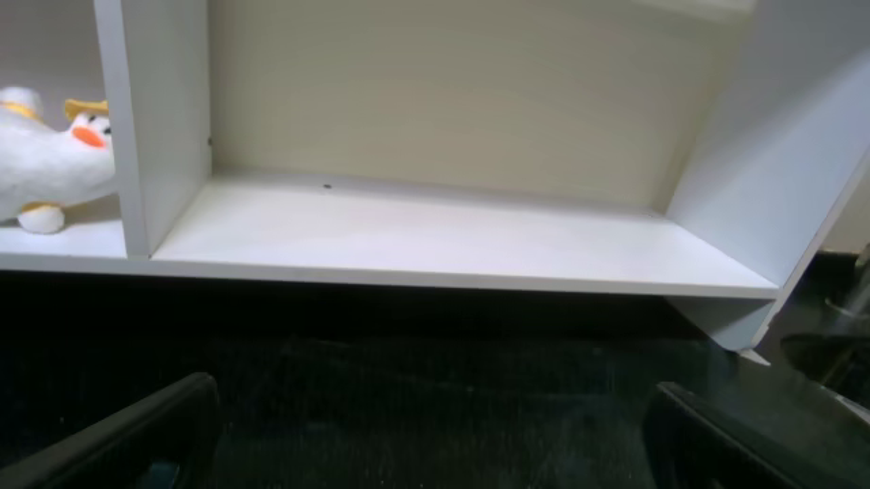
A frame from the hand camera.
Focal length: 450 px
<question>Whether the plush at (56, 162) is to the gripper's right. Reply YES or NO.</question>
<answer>NO</answer>
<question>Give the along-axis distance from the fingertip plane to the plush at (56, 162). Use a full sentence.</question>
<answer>The axial distance from the jaws to the plush at (56, 162) is 20.3 cm.</answer>
